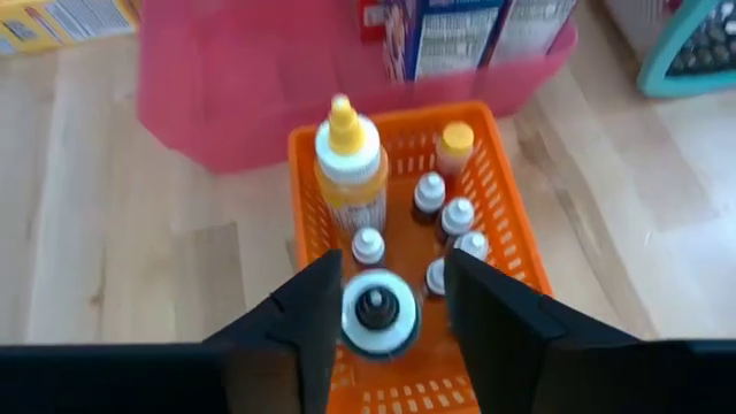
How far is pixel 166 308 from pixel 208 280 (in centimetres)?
3.0

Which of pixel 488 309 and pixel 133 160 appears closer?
pixel 488 309

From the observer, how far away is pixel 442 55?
19.4 cm

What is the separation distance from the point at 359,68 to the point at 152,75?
0.14m

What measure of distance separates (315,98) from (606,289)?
0.764 feet

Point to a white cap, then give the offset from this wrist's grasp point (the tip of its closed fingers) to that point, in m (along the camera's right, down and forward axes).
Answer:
(377, 311), offset (-0.006, 0.028, 0.053)

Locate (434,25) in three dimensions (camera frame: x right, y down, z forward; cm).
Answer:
(3.2, -8.5, 17.6)

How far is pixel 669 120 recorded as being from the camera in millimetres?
265

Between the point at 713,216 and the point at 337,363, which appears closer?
the point at 337,363

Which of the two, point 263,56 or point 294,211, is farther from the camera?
point 263,56

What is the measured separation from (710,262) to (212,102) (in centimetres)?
35.2

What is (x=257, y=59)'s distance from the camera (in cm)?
30.0

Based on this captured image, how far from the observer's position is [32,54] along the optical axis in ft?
1.02

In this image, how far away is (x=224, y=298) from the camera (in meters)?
0.23

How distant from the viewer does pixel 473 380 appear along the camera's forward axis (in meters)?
0.09

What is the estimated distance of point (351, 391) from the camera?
0.641 ft

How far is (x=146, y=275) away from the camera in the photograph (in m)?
0.24

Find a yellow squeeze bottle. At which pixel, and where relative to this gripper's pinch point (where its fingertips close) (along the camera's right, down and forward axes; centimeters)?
(351, 161), offset (-1.7, -3.6, 4.2)

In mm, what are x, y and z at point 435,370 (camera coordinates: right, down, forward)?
(38, 92, 206)
